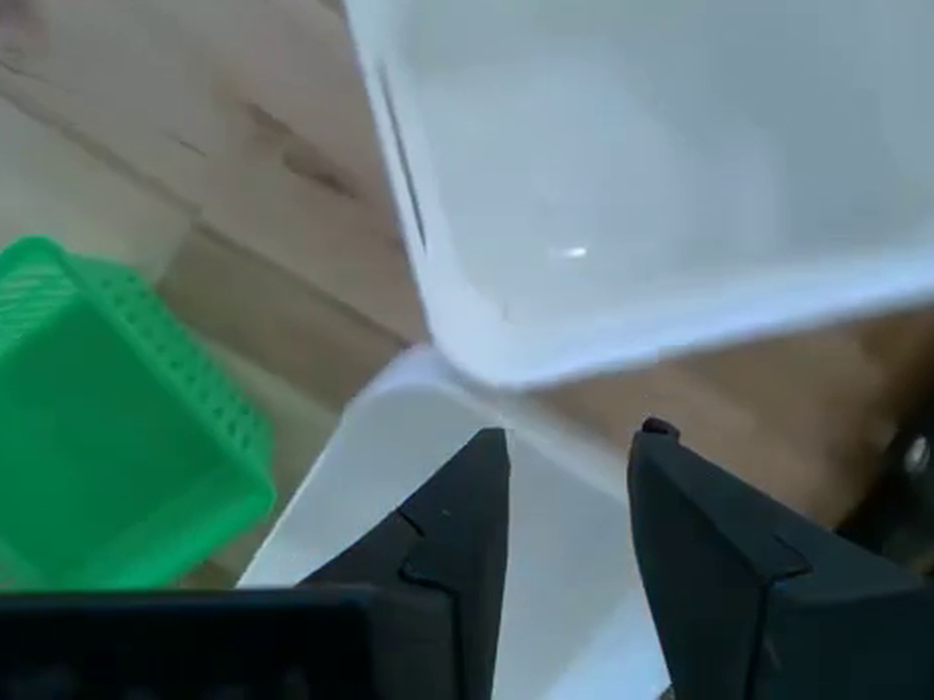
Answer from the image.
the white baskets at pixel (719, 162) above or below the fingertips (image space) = above
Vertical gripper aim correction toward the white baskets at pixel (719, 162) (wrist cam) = up
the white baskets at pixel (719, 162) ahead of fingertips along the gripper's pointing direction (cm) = 17
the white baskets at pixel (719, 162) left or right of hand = right
